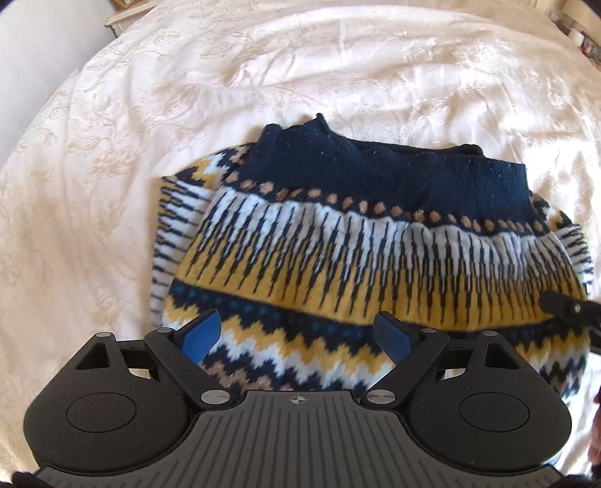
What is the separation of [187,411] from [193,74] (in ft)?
1.440

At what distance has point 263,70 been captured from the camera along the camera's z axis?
314 millimetres

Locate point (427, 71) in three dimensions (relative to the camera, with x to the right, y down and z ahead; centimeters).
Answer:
(18.7, -25.5, 31.0)

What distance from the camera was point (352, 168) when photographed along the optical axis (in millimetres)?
249

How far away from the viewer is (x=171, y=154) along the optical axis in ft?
0.891

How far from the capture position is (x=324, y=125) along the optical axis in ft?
0.864

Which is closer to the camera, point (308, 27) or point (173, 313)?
point (173, 313)

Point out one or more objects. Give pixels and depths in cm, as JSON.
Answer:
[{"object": "cream bedspread", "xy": [113, 187], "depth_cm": 27.1}, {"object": "small knitted sweater", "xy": [356, 256], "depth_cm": 21.7}]

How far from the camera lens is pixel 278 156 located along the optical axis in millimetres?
254

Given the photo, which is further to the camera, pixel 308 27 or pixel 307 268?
pixel 308 27

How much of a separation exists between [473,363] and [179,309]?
0.667 feet

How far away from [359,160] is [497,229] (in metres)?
0.151

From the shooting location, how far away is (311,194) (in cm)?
24.0

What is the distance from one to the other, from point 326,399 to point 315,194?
0.199 meters

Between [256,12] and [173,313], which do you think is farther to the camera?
[256,12]

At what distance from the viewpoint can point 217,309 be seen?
208 mm

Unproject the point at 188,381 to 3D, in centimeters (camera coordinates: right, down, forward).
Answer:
(-3.0, 3.6, 6.6)

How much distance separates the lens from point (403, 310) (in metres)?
0.198
